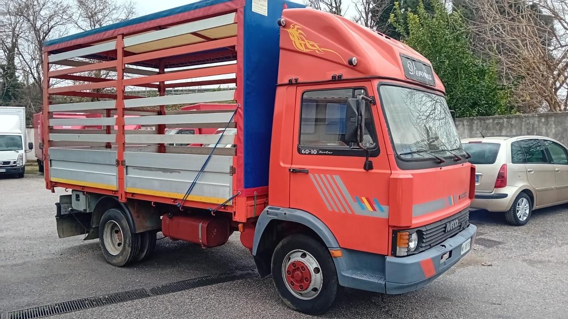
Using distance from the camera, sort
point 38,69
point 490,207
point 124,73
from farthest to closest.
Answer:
1. point 38,69
2. point 490,207
3. point 124,73

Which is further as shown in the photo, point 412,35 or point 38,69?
point 38,69

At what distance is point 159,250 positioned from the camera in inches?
272

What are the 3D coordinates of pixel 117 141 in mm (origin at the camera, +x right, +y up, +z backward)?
(-2174, 240, -5629)

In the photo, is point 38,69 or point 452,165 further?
point 38,69

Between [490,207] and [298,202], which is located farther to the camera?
[490,207]

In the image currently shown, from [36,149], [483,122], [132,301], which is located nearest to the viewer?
[132,301]

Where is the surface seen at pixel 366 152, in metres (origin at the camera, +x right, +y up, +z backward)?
(0.72, 0.06, -3.78)

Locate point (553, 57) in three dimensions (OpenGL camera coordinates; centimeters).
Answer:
(823, 311, -1318)

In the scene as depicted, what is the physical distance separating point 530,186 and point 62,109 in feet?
26.8

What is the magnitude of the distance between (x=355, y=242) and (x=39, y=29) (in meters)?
29.5

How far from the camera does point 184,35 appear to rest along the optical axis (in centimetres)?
543

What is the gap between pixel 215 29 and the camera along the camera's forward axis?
16.9 feet

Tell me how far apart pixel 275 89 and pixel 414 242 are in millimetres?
2094

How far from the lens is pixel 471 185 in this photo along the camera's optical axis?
489 centimetres

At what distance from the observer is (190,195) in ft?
15.8

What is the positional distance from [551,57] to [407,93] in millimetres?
11775

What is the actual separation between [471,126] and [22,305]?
1215 centimetres

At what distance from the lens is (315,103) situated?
4.17 meters

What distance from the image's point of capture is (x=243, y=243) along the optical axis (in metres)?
4.78

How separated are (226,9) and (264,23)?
16.3 inches

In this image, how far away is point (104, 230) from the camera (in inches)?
242

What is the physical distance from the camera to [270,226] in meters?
4.57
